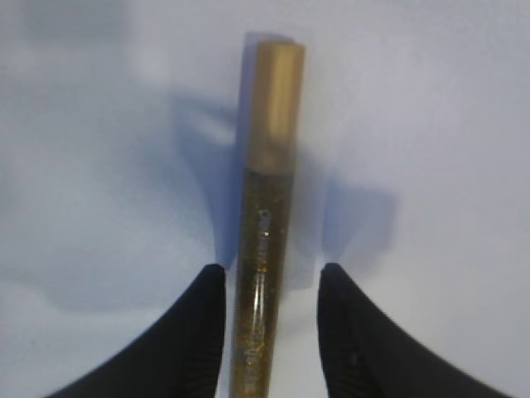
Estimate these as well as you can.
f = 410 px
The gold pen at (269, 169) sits 39 mm from the gripper's fingertips.
